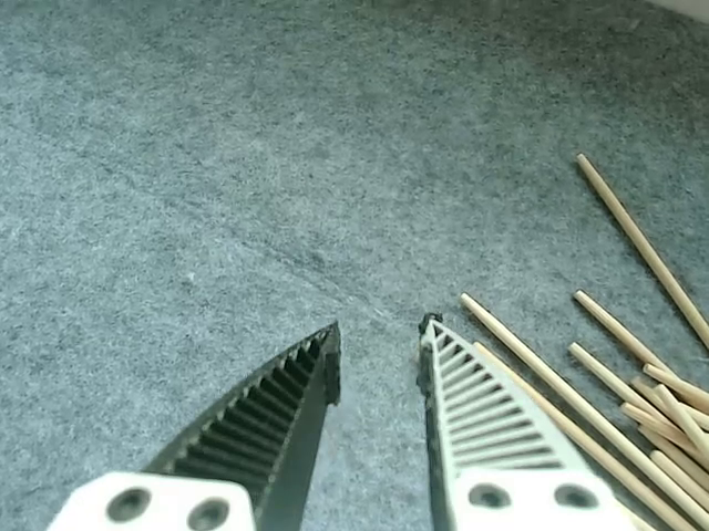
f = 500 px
> Give me the direct distance from the surface at (389, 211) to the surface at (312, 190).
around 41 mm
> Give me the direct distance from the surface at (257, 471) to the surface at (360, 165).
around 206 mm
> Give me the direct distance from the surface at (123, 207) to the surface at (524, 396).
around 221 mm
> Tell me how much more distant the surface at (389, 211) is than the surface at (524, 396).
around 162 mm
> Is the surface at (257, 471) less than 100 mm away from where the picture was taken? Reply YES or NO.
YES
> How far into the scene is the surface at (360, 165), counting from the camera?
around 271 mm
> Camera distance of the surface at (312, 190)?
around 261 mm
> What's the camera depth reading for the surface at (366, 121)?
around 286 mm
